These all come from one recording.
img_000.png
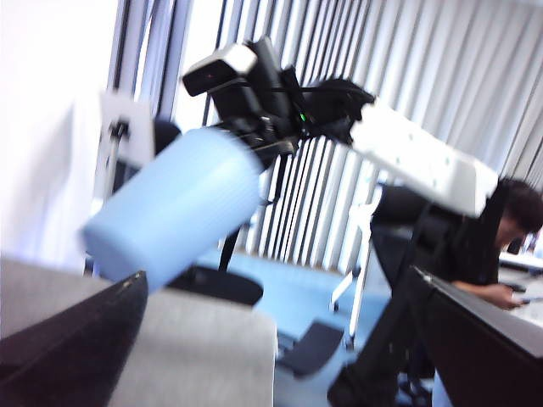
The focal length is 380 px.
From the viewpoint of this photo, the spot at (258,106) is 0.388 m away.
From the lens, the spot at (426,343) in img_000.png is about 0.120 m away.
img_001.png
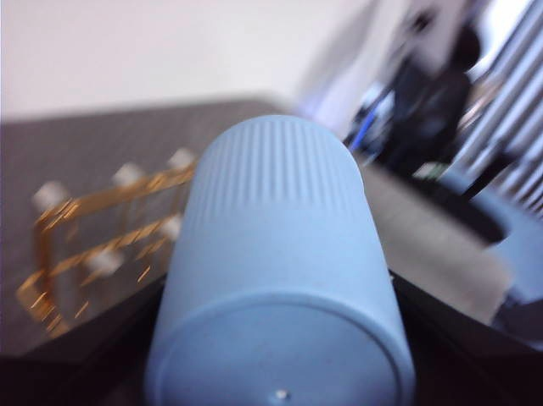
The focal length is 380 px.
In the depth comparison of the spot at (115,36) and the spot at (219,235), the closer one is the spot at (219,235).
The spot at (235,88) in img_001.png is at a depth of 1.062 m.
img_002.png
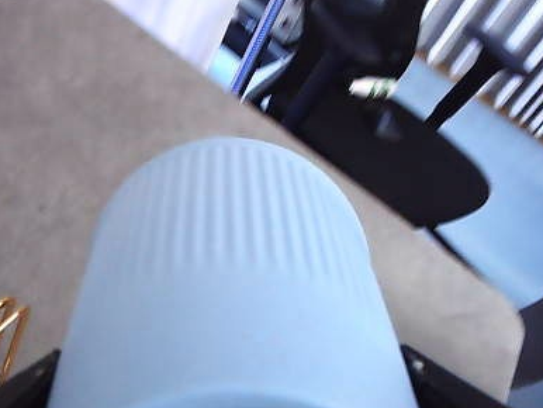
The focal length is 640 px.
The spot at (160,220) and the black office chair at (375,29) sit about 1.590 m from each other.
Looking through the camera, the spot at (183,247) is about 0.108 m away.
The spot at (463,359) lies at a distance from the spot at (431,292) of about 0.096 m.
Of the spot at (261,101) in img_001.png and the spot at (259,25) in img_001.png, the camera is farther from the spot at (261,101) in img_001.png.
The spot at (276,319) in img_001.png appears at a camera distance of 0.075 m.
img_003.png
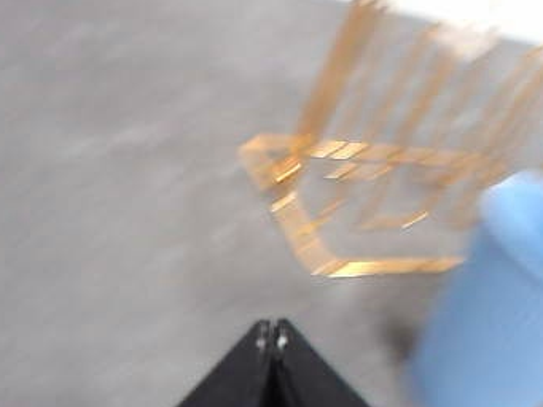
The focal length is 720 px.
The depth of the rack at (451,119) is 0.646 m.
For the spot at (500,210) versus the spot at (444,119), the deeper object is the spot at (444,119).
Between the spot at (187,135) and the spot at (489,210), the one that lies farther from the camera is the spot at (187,135).
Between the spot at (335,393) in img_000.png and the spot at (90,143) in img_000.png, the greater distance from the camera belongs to the spot at (90,143) in img_000.png.
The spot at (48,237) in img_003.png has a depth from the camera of 0.342 m.
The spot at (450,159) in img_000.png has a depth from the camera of 0.416 m.
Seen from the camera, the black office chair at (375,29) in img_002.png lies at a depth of 1.625 m.
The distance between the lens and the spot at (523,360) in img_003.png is 0.310 m.
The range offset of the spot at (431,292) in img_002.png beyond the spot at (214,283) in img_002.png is 0.712 m.
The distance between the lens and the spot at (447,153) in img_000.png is 0.414 m.
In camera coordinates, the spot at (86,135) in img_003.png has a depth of 0.421 m.
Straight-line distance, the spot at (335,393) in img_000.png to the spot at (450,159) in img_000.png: 0.401 m.
